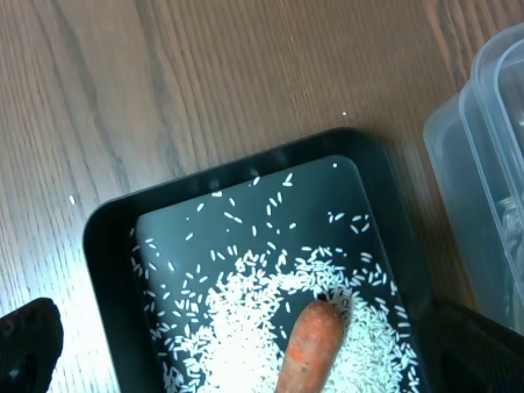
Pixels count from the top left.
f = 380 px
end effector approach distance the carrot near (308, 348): 85 mm
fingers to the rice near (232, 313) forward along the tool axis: 118 mm
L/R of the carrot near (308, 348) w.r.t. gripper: Right
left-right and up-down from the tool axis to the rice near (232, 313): Left: 1 mm, down: 117 mm
